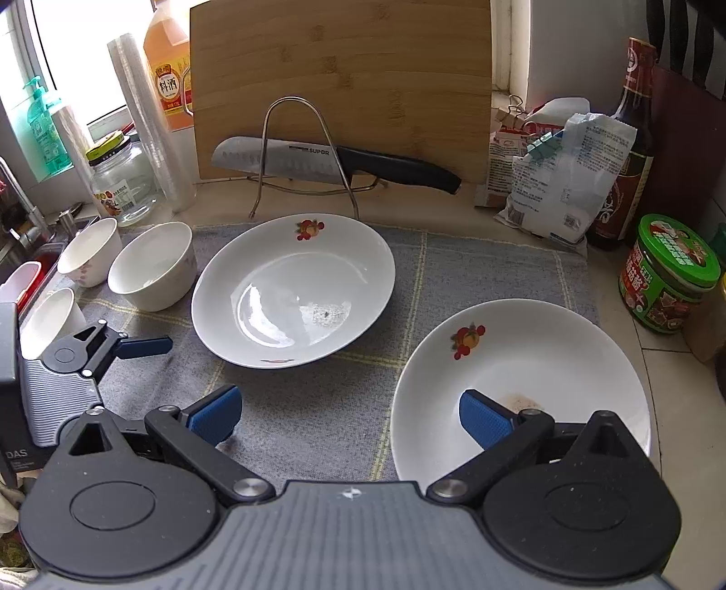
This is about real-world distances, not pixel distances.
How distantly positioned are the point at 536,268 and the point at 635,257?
10.7cm

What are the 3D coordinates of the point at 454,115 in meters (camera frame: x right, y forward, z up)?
(0.102, 0.287, 0.189)

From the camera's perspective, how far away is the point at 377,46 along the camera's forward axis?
10.43 inches

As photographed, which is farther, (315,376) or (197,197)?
(197,197)

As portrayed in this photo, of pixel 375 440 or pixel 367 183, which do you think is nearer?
pixel 375 440

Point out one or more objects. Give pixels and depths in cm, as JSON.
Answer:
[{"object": "stacked plates", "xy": [540, 359], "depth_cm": 22.8}]

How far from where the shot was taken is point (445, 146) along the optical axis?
306 millimetres

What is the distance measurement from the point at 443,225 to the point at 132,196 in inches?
18.46

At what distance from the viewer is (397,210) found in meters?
0.38

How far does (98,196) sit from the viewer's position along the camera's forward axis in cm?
41.5

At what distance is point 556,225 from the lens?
0.30 metres

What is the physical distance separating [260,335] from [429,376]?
0.470 feet

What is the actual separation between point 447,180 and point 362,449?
0.823ft

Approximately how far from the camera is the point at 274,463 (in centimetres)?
21.6

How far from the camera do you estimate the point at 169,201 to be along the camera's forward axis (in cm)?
45.0

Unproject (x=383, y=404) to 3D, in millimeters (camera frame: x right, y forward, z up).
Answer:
(22, 237, -69)

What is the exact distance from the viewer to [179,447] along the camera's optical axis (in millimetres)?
69

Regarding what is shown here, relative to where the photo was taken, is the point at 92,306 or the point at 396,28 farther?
the point at 92,306
